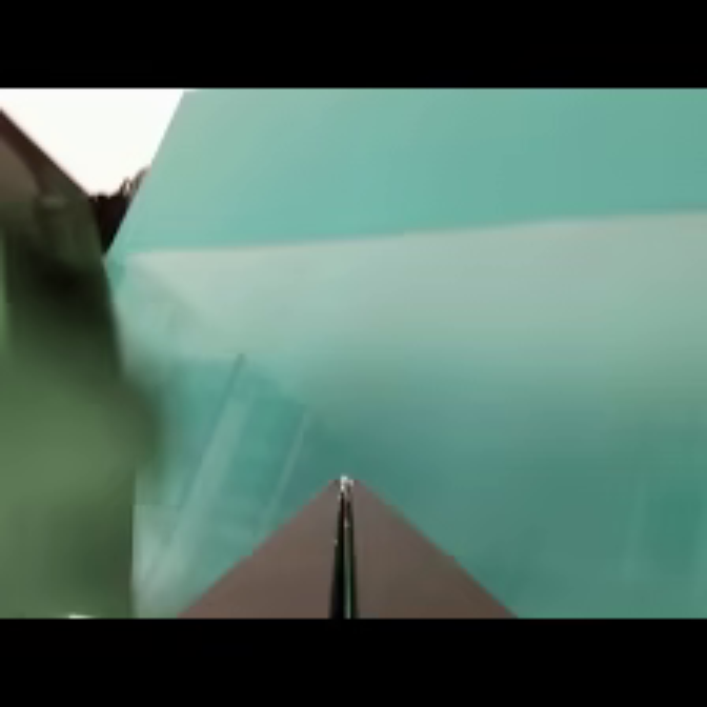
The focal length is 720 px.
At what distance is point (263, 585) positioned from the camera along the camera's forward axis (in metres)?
0.11

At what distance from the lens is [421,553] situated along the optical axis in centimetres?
12.8

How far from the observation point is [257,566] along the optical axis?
0.12 m

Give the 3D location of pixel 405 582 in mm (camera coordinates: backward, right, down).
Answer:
(-117, 16, 31)

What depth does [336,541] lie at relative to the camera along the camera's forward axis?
13.4cm

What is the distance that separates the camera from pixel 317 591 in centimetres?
11.4

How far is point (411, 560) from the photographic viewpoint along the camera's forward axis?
0.12 m

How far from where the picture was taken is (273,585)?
0.11 m

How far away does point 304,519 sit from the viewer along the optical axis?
5.58 inches

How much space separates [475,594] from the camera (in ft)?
0.37
